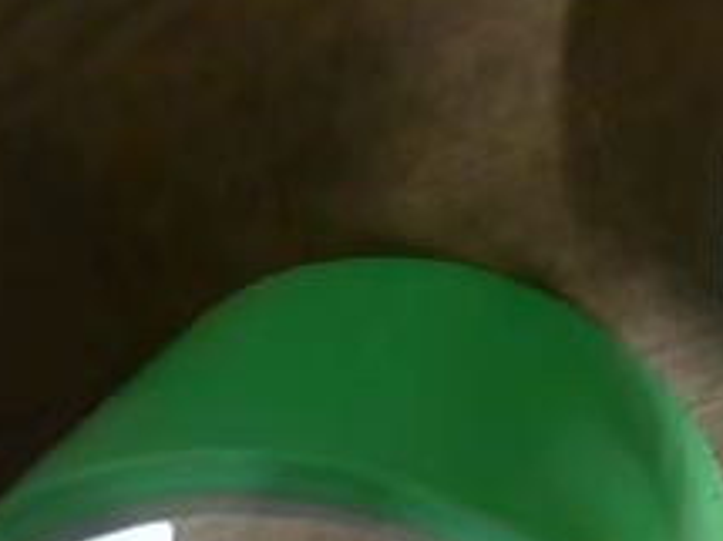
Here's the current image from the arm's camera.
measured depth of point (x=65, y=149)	15.2 cm
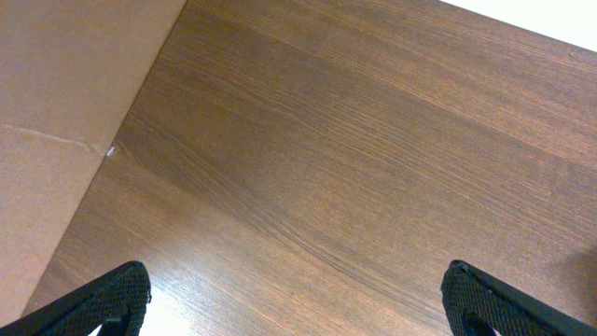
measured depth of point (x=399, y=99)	43.7 cm
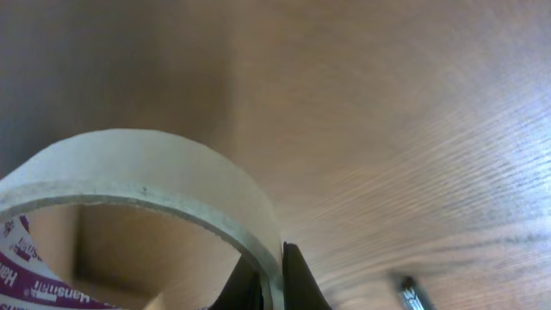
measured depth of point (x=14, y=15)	19.4 cm
